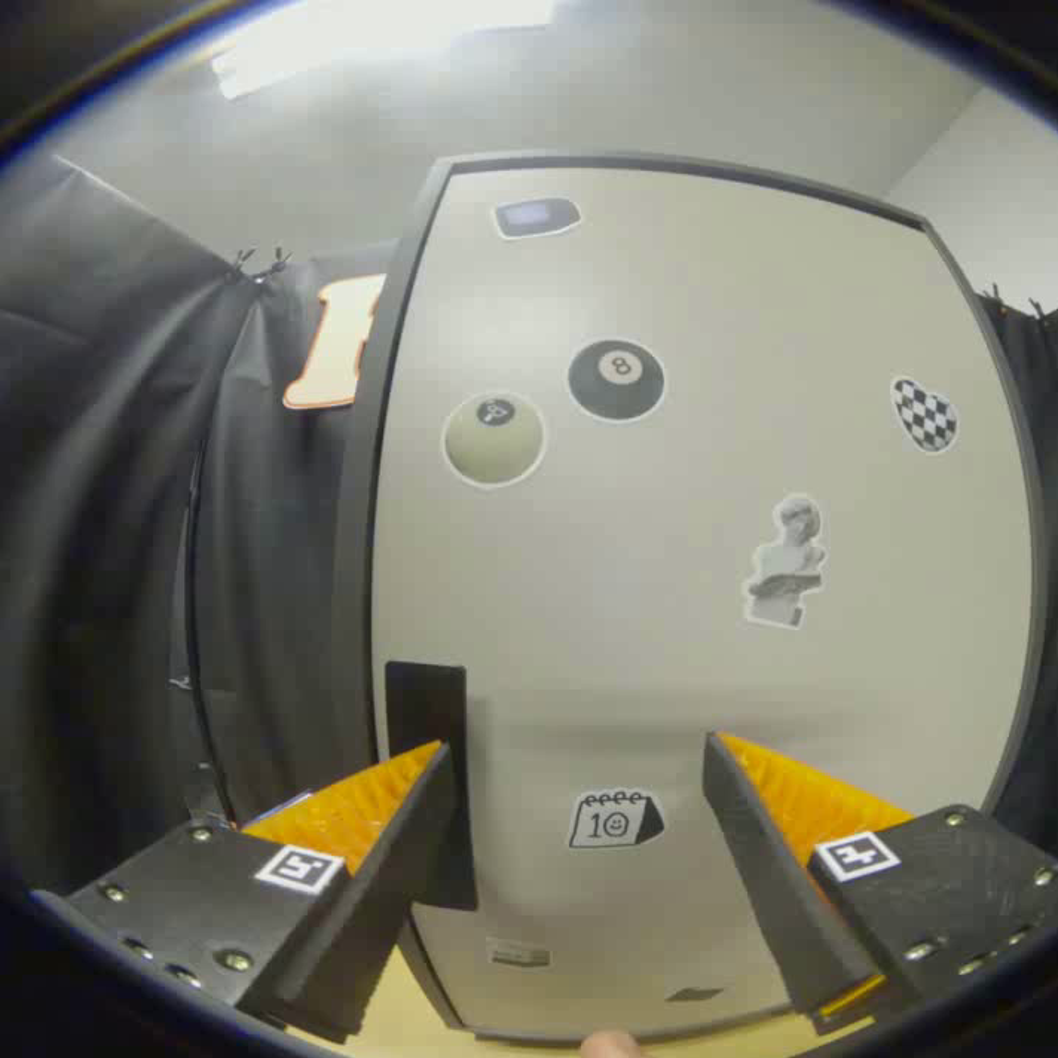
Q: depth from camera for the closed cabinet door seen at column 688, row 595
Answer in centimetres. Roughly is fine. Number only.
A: 17
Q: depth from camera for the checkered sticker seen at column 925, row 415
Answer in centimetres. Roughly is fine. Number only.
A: 19
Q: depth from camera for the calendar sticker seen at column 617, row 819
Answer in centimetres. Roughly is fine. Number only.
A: 16
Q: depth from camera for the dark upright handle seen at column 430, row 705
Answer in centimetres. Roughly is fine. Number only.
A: 16
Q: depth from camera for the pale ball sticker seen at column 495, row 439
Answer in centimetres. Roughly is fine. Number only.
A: 17
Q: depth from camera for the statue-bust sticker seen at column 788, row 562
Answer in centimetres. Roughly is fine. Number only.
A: 18
